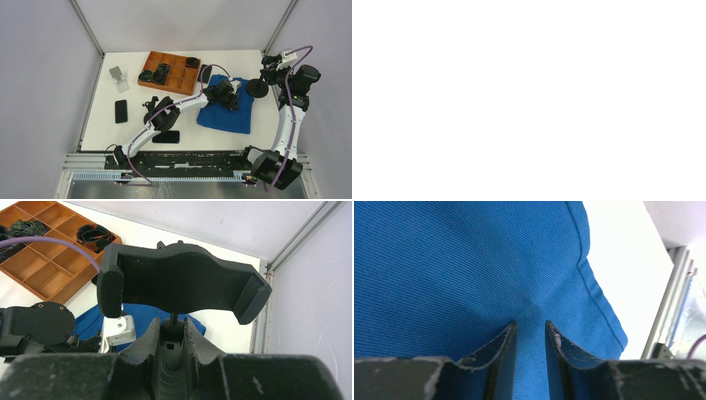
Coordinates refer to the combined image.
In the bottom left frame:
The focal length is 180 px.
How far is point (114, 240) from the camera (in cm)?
50.9
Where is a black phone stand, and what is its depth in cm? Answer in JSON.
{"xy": [178, 280], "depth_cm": 8.3}
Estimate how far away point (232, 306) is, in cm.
9.6
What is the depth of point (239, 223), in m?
0.525
